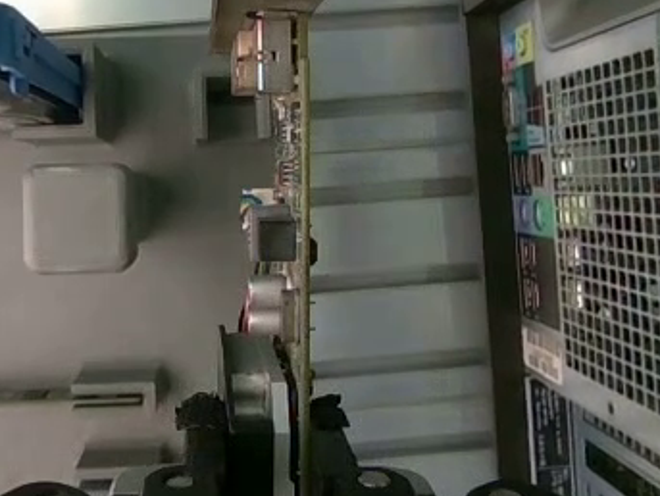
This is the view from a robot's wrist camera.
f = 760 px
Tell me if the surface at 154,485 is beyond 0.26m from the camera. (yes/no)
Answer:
no
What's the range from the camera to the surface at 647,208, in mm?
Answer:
244mm
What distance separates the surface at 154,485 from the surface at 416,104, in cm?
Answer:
27.1cm
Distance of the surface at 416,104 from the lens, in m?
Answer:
0.350m
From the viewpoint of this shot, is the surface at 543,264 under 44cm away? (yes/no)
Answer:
yes
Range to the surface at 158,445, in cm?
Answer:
34.1cm
